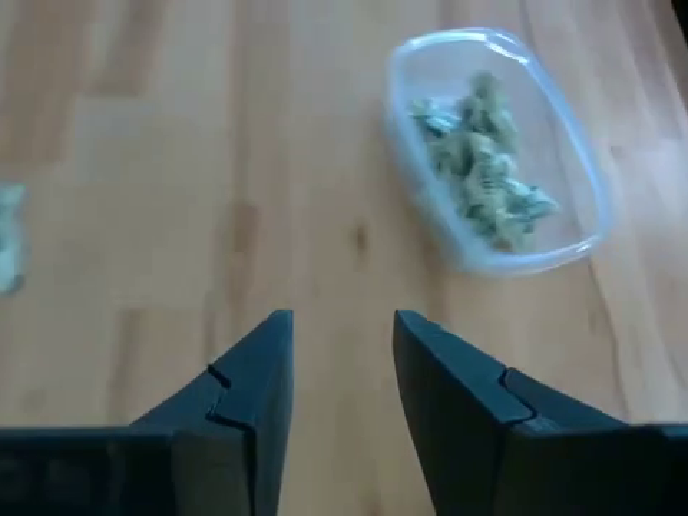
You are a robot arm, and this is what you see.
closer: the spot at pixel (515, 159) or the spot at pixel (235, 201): The spot at pixel (235, 201)
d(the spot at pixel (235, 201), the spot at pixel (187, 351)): 8.7 centimetres
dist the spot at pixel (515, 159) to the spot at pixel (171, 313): 23.2 centimetres
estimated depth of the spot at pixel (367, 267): 26.4 centimetres
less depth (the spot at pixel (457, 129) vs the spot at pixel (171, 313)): The spot at pixel (171, 313)
